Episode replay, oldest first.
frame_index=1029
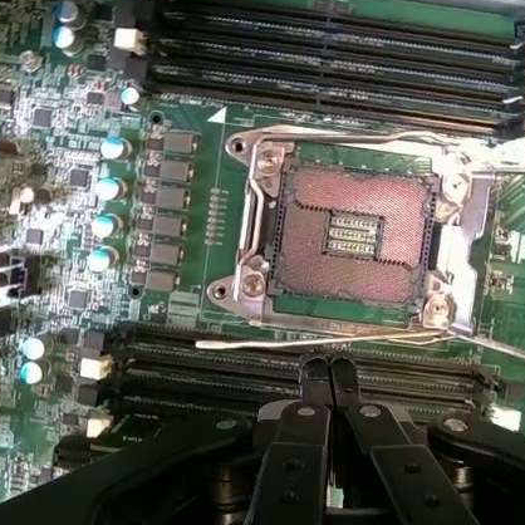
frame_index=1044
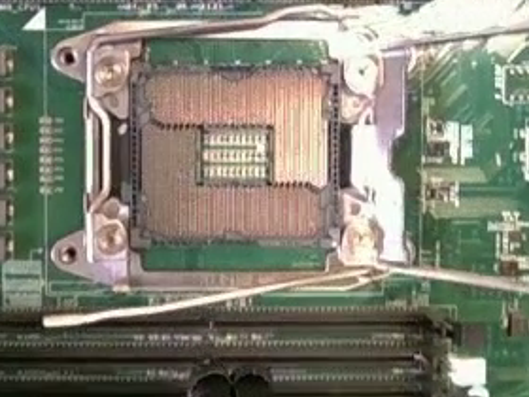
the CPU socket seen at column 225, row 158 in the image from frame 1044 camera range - 211 mm
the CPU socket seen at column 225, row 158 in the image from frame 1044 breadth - 84 mm
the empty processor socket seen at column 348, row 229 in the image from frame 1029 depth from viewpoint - 189 mm
